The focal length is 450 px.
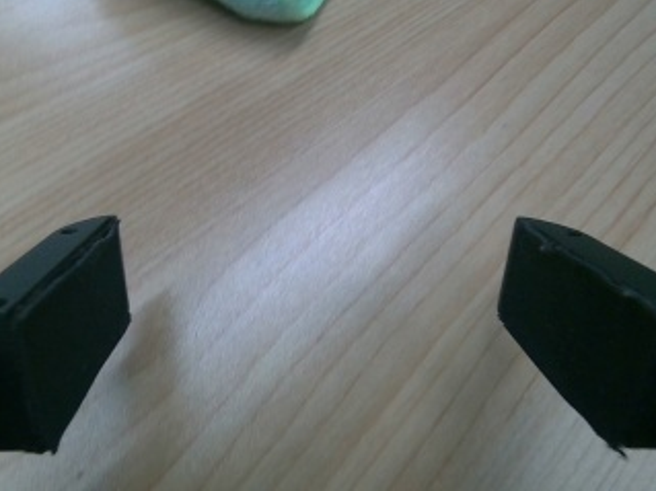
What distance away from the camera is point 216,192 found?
0.128 meters

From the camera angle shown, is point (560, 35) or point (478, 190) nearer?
point (478, 190)

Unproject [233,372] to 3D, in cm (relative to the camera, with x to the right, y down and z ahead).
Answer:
(-2.3, 3.1, 10.8)

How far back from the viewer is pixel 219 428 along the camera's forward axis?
0.103 m

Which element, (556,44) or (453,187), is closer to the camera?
(453,187)

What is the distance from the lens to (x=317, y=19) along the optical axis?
161 mm

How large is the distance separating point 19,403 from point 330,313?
73 millimetres

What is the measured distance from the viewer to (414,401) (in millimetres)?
111

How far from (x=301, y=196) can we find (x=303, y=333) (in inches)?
1.60

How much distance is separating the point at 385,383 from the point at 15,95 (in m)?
0.142

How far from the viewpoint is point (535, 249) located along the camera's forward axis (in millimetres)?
90

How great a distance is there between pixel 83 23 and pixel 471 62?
13.7 centimetres

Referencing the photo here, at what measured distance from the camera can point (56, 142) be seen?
0.128 meters

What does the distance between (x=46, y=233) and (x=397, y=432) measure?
106 millimetres

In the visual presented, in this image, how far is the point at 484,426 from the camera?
0.111 metres

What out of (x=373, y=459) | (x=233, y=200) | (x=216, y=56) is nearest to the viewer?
(x=373, y=459)

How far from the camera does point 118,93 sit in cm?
13.8

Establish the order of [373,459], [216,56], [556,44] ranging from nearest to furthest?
[373,459] → [216,56] → [556,44]

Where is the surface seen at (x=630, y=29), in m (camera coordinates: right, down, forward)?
(0.112, -0.081, 0.177)

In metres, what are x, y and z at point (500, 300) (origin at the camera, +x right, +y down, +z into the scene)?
(0.041, 0.013, 0.111)

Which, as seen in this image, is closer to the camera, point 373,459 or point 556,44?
point 373,459

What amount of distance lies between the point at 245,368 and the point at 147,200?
56mm

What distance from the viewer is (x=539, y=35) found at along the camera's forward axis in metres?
0.170
